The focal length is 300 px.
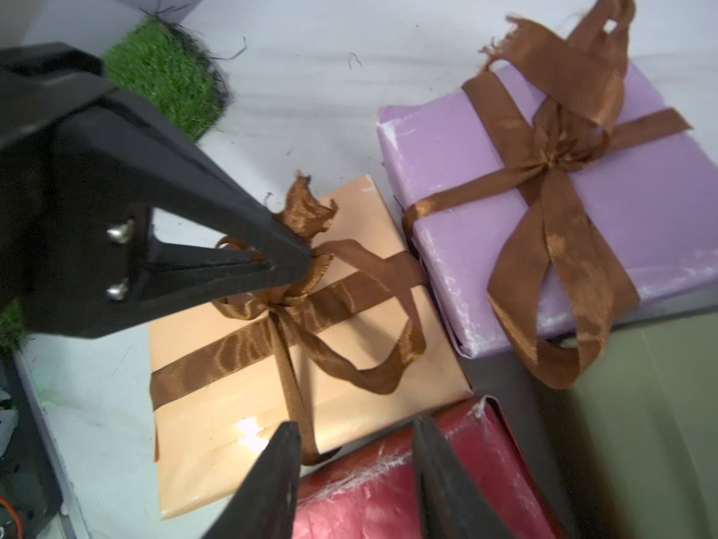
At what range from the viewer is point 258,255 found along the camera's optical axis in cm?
12.4

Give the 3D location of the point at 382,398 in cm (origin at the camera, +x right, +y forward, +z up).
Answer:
(1.1, 14.7, -5.8)

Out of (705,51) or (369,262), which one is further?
(705,51)

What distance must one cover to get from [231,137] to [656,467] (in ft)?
1.213

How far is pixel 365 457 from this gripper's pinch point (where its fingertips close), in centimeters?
5.2

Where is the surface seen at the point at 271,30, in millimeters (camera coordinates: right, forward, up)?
(-102, 344, 258)

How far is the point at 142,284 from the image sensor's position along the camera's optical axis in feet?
0.340

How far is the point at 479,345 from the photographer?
0.134 meters

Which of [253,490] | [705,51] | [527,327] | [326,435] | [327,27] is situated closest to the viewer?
[253,490]

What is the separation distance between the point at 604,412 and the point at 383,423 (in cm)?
9.3

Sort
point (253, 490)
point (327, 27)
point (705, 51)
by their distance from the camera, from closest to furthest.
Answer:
point (253, 490), point (705, 51), point (327, 27)

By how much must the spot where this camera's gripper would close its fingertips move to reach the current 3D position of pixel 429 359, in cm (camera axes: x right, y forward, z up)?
(3.5, 5.1, 0.9)

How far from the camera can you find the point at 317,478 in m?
0.142

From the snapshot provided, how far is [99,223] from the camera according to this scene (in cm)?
7.8

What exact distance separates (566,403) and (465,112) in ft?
0.475

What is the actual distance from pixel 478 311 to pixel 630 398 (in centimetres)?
6.8

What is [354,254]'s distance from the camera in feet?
0.518

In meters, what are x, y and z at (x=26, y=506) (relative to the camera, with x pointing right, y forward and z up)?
(-0.260, 0.233, -0.173)

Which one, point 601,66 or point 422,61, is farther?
point 422,61

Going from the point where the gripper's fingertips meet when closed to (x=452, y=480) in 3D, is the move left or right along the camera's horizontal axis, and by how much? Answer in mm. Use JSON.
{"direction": "right", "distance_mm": 22}

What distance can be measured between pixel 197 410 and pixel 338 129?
0.238 m

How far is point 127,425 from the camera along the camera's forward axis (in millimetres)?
242

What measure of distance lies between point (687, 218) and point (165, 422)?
0.883 feet

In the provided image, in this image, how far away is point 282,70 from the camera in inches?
12.63

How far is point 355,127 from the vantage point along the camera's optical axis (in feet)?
0.913

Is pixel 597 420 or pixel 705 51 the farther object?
pixel 705 51

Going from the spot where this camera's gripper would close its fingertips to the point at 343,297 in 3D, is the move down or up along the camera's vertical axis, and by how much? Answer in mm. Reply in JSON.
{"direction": "up", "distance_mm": 35}
